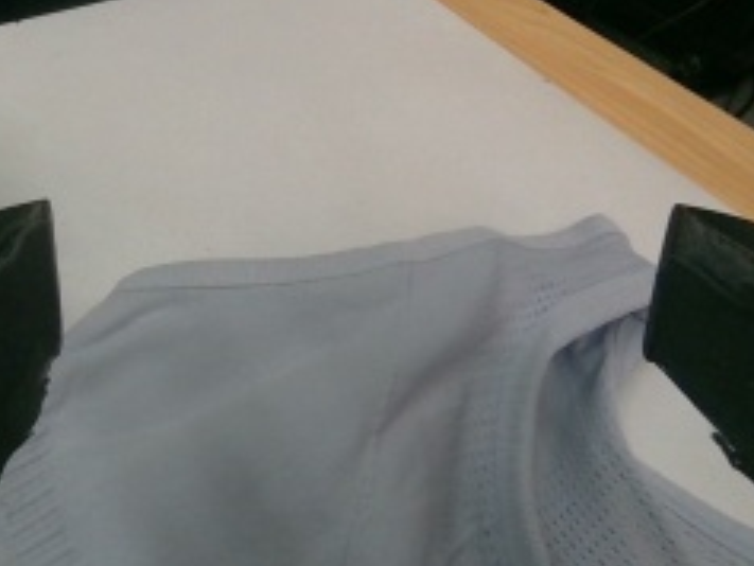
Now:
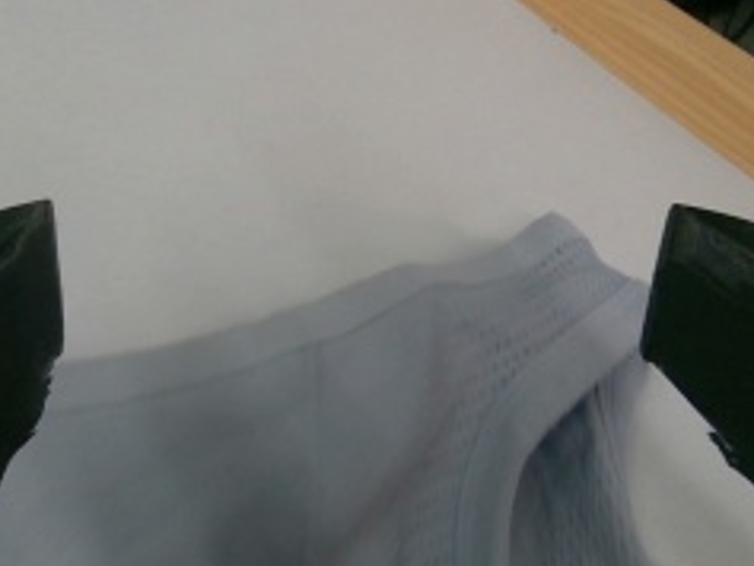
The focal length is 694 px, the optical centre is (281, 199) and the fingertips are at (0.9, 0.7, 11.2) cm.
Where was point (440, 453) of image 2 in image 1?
[490, 347]
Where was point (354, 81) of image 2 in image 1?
[387, 114]
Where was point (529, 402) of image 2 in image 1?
[563, 321]
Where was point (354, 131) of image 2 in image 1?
[388, 150]
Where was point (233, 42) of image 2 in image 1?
[289, 85]
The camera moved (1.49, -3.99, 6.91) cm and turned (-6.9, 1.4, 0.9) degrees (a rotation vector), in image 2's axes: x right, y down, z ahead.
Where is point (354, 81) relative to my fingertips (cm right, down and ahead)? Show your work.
In image 1: (387, 114)
Lens distortion: small
With the camera's turn undone = (387, 114) rotated by (6.9, -1.4, -0.9) degrees = (370, 26)
Shift in y = 26 - 81 = -55 px
Pixels from centre = 26 - 199 = -173 px
Depth = (focal length * move down - pixels from centre * move ahead) / shift = (694 * (-3.99) - (-173) * 6.91) / (-55) = (-2769.06 - (-1195.43)) / (-55) = -1573.63 / (-55) = 28.6 cm
Right of the camera = (x - centre x) * depth / focal length = (354 - 281) * 28.6 / 694 = 3.0 cm
Down from the camera = (y - centre y) * depth / focal length = (81 - 199) * 28.6 / 694 = -4.9 cm
From the fingertips = (right, down, depth) - fingertips = (3.0, -4.9, 28.6) - (0.9, 0.7, 11.2) = (2.1, -5.6, 17.4) cm
If I closed now, would that point be between the fingertips? no
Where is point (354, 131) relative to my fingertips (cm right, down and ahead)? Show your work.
In image 1: (388, 150)
Lens distortion: small
With the camera's turn undone = (388, 150) rotated by (6.9, -1.4, -0.9) degrees = (371, 64)
Shift in y = 64 - 131 = -67 px
Pixels from centre = 64 - 199 = -135 px
Depth = (focal length * move down - pixels from centre * move ahead) / shift = (694 * (-3.99) - (-135) * 6.91) / (-67) = (-2769.06 - (-932.85)) / (-67) = -1836.21 / (-67) = 27.4 cm
Right of the camera = (x - centre x) * depth / focal length = (354 - 281) * 27.4 / 694 = 2.9 cm
Down from the camera = (y - centre y) * depth / focal length = (131 - 199) * 27.4 / 694 = -2.7 cm
From the fingertips = (right, down, depth) - fingertips = (2.9, -2.7, 27.4) - (0.9, 0.7, 11.2) = (2.0, -3.4, 16.2) cm
If I closed now, would that point be between the fingertips? no
